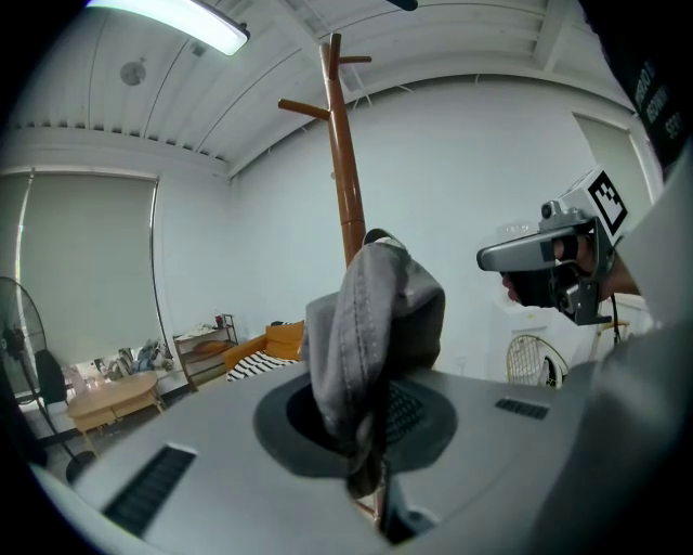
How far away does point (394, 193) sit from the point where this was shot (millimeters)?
1145

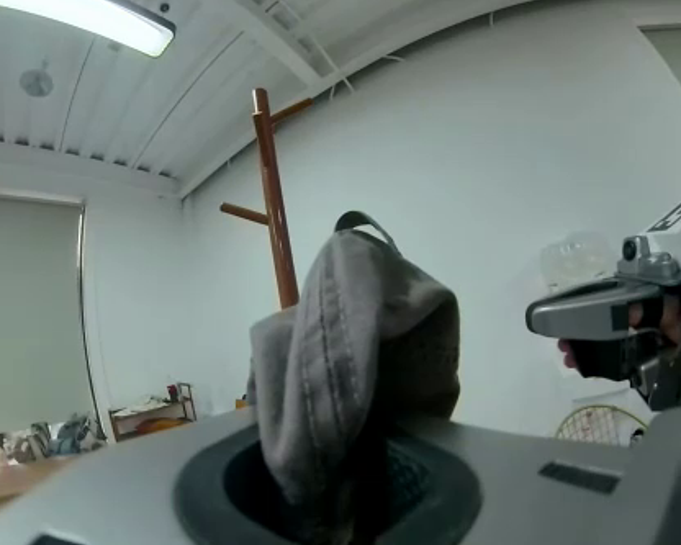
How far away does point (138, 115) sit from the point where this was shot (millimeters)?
1336

